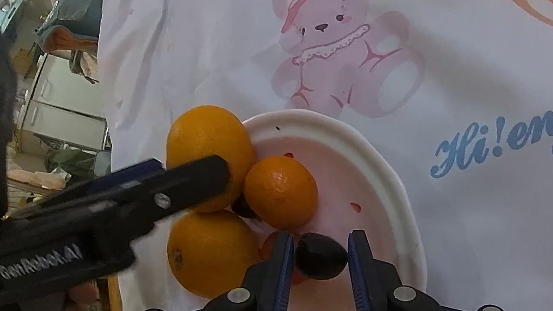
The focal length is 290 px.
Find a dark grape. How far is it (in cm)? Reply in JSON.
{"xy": [321, 256], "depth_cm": 13.3}
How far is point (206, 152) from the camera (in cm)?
15.0
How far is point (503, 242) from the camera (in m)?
0.10
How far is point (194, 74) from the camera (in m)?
0.26
